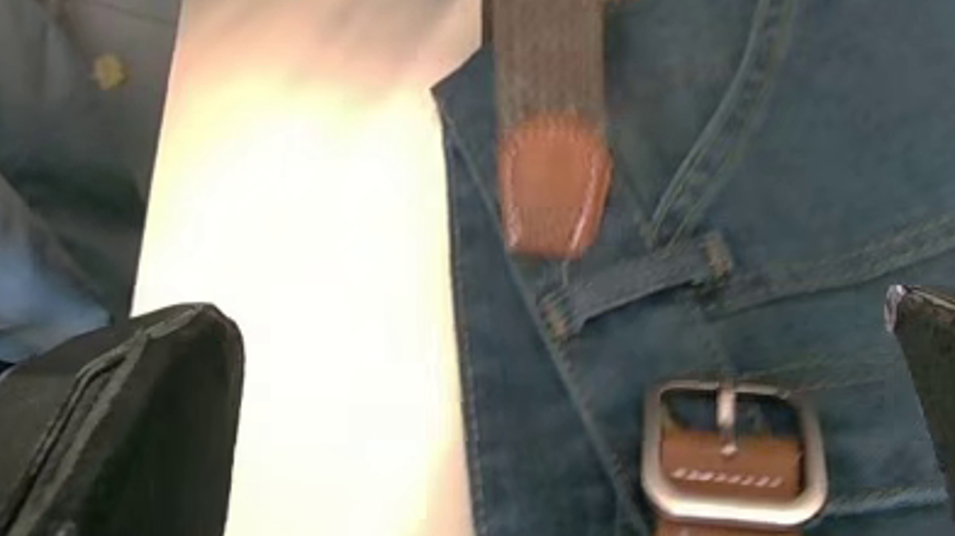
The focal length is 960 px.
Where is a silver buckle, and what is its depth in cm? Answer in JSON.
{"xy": [676, 500], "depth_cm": 21.9}
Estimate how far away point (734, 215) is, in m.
0.281
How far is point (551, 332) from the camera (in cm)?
27.4
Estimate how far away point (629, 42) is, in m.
0.330
